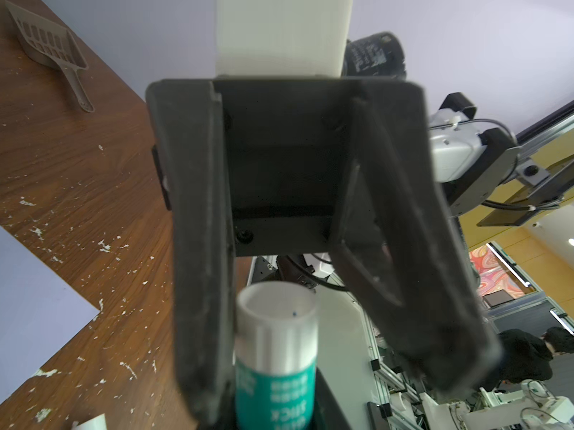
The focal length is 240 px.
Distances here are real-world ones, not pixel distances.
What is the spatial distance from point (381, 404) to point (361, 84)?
787 mm

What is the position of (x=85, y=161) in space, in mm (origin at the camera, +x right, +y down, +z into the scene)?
(-305, -75, 351)

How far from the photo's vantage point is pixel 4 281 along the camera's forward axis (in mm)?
212

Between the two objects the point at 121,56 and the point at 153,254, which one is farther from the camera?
the point at 121,56

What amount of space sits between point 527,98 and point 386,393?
0.776 metres

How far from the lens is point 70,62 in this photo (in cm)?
42.5

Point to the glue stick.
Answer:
(275, 346)

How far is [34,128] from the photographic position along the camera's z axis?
31.9cm

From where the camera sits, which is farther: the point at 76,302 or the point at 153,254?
the point at 153,254

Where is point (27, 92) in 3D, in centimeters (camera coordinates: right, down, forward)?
(-37.7, -16.6, 33.9)

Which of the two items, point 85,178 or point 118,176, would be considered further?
point 118,176

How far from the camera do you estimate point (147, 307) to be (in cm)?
30.6

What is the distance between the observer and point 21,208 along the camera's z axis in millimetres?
256

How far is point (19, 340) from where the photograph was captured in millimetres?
198

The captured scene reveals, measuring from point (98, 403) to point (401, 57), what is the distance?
1.261 feet

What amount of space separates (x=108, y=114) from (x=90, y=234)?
259 millimetres

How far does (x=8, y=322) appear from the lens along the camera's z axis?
7.83 inches

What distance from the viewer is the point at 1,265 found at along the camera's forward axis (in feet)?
0.710
